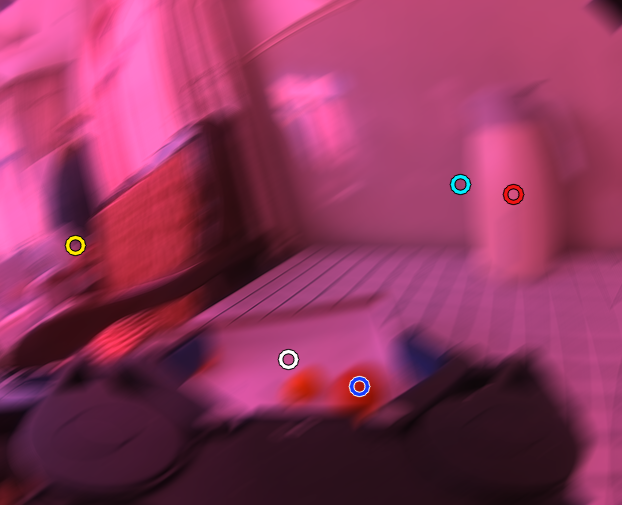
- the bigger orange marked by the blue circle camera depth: 220 mm
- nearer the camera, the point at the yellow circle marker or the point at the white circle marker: The point at the white circle marker
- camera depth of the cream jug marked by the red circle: 297 mm
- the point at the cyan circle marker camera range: 461 mm
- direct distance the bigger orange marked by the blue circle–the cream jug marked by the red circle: 306 mm
